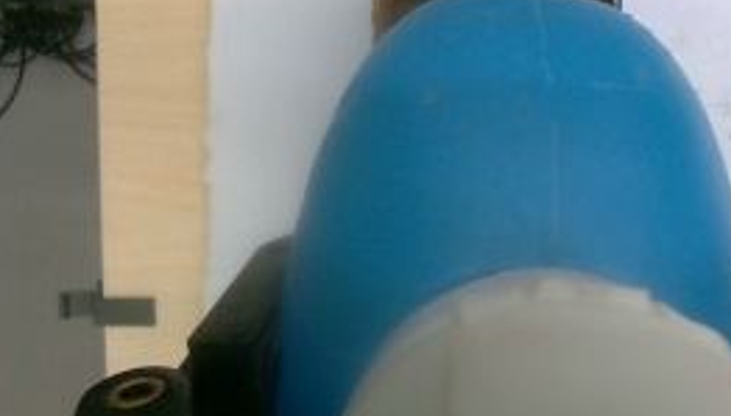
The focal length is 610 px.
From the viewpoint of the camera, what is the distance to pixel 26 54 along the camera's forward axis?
3.629 ft

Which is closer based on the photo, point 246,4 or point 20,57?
point 246,4

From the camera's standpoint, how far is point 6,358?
1145 mm

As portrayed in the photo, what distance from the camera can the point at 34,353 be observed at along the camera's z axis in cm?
113.9

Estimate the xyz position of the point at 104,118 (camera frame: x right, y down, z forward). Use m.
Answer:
(-0.181, -0.062, 0.449)

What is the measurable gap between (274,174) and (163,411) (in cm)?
35.3

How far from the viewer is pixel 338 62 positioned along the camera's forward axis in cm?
41.8

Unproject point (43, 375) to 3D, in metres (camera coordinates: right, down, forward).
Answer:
(-0.576, 0.304, 1.138)

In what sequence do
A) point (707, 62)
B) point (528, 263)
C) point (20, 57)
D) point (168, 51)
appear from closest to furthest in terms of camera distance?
point (528, 263), point (707, 62), point (168, 51), point (20, 57)

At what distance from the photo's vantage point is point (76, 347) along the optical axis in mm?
1129

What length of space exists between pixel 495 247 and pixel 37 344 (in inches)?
48.94

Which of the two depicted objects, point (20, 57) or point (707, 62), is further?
point (20, 57)

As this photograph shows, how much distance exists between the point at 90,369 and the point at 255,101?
89.2 centimetres

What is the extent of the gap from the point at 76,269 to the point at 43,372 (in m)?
0.20

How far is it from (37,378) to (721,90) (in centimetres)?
118.2

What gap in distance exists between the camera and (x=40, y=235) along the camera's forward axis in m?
1.13

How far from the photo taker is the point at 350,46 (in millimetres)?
416

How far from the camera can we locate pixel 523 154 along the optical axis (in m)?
0.08

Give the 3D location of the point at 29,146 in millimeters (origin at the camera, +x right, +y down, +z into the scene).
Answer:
(-584, -106, 1128)

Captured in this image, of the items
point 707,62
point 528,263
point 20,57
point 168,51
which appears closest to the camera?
point 528,263

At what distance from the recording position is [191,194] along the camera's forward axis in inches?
17.44

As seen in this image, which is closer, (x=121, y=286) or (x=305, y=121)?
(x=305, y=121)

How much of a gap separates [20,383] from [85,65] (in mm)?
581
